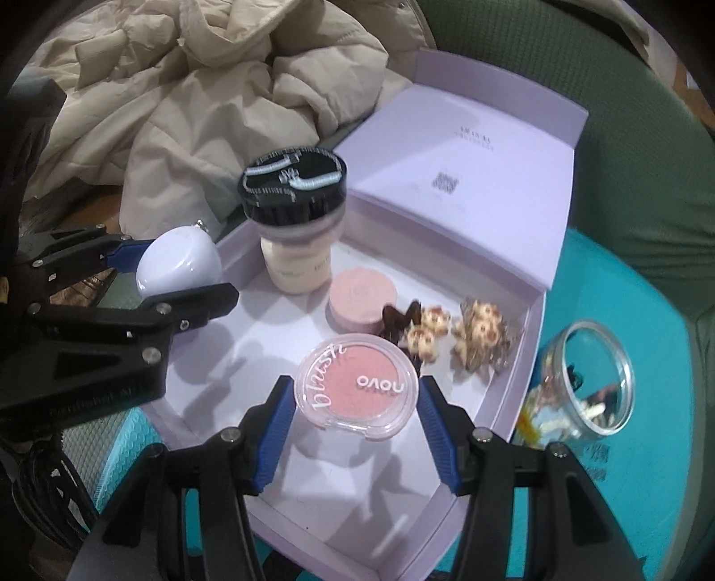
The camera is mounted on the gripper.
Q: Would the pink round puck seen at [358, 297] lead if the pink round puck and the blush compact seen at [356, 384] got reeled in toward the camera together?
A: no
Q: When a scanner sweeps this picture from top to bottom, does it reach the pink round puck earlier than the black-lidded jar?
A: no
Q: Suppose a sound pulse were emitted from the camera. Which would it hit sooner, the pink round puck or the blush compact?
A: the blush compact
